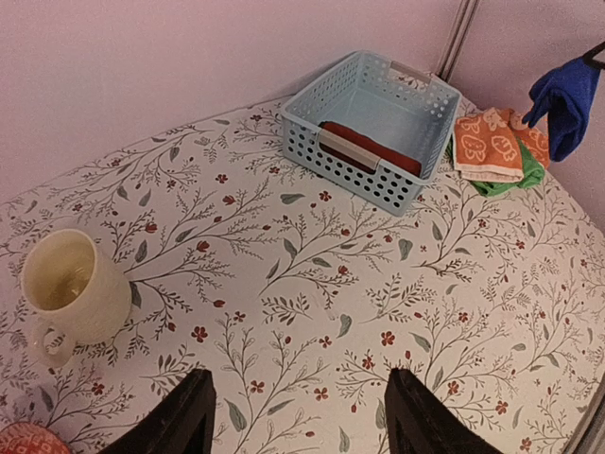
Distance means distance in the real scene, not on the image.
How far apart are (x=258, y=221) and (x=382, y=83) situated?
37.9 centimetres

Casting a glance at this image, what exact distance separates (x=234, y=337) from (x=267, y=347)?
0.034 m

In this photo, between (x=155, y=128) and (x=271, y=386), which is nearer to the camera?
(x=271, y=386)

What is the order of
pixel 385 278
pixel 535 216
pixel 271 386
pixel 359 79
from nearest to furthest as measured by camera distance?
pixel 271 386 → pixel 385 278 → pixel 535 216 → pixel 359 79

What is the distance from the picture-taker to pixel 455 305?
0.351 m

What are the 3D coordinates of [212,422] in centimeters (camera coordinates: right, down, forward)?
(-2.8, 6.5, 8.8)

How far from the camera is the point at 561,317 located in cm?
34.7

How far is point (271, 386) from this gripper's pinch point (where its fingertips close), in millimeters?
219

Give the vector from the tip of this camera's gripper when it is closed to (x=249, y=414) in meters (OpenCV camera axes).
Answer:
(-0.048, 0.129, 0.171)

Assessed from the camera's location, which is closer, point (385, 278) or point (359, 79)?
point (385, 278)

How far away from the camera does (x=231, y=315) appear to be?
32.2 cm

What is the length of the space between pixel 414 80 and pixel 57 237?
1.955ft

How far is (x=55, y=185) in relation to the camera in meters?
0.393

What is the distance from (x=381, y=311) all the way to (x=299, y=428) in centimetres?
15.3

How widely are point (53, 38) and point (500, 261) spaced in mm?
659

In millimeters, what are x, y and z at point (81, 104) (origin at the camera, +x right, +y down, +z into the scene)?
(-301, -163, 356)

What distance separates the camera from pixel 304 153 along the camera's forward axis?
429 mm

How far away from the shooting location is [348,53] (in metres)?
0.554

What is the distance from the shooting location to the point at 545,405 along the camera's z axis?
0.275 meters

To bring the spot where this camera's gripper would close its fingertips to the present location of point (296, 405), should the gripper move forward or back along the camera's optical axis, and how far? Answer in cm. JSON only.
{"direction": "forward", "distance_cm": 18.1}

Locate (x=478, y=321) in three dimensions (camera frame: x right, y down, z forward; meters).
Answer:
(0.219, 0.120, 0.340)

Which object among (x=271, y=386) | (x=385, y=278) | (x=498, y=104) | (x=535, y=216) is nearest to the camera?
(x=271, y=386)

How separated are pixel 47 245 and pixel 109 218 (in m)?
0.120

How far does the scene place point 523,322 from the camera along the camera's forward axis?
1.120 ft

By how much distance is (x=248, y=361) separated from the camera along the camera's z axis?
0.295 m

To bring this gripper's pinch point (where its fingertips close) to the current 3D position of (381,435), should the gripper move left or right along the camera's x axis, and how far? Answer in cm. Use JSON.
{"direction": "right", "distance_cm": 8.0}

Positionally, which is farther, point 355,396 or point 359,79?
point 359,79
